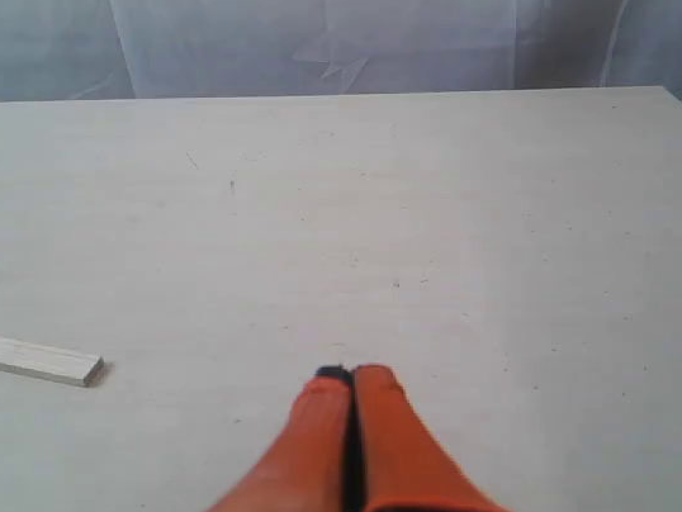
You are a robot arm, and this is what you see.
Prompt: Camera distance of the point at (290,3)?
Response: 72.2 cm

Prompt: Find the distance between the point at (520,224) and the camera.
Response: 46.6 cm

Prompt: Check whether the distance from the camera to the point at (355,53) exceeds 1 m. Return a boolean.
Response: False

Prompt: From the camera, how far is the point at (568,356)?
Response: 35.8 cm

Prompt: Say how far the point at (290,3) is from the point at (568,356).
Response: 53.9 cm

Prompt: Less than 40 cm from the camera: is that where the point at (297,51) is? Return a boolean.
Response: False

